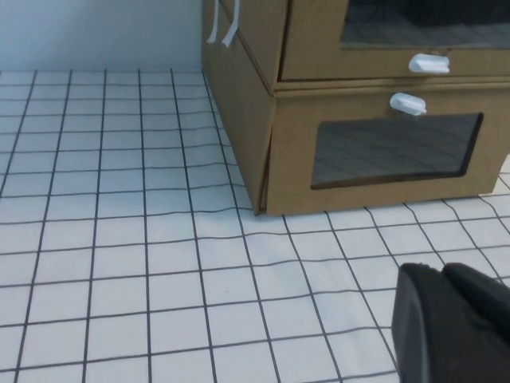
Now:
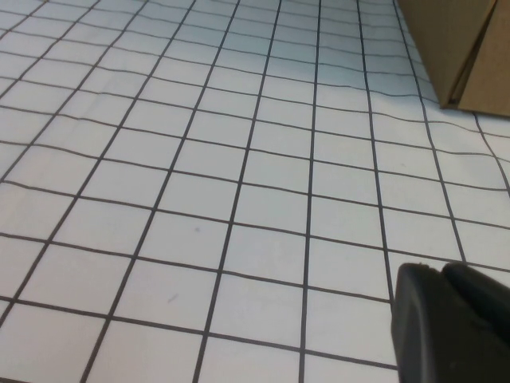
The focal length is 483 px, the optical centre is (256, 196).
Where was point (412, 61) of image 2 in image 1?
[228, 166]
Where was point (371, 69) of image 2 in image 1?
[194, 185]
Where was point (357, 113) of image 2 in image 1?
[184, 243]
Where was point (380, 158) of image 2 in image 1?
[207, 290]
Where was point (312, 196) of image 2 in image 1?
[151, 356]
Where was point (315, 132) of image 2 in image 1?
[149, 276]
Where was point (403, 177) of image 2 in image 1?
[228, 307]
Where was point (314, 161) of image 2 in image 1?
[149, 313]
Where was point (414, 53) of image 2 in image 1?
[230, 155]
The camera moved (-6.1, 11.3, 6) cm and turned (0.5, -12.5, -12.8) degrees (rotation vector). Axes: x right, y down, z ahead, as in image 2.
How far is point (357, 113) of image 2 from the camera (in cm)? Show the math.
Same point in image 1: (184, 243)
Lens distortion: small
With the camera's turn undone = (184, 243) rotated by (-0.5, 12.5, 12.8) degrees = (280, 241)
Parallax in y = 241 - 113 = 128 px
Pixels from centre = 241 - 196 = 45 px
Depth = (focal length * move down - pixels from centre * move ahead) / parallax = (483 * 11.3 - 45 * 6) / 128 = (5457.9 - 270) / 128 = 5187.9 / 128 = 40.5 cm
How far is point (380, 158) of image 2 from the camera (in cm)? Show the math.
Same point in image 1: (207, 290)
Lens distortion: small
With the camera's turn undone = (207, 290) rotated by (-0.5, 12.5, 12.8) degrees = (292, 293)
Parallax in y = 293 - 158 = 135 px
Pixels from centre = 293 - 196 = 97 px
Depth = (focal length * move down - pixels from centre * move ahead) / parallax = (483 * 11.3 - 97 * 6) / 135 = (5457.9 - 582) / 135 = 4875.9 / 135 = 36.1 cm
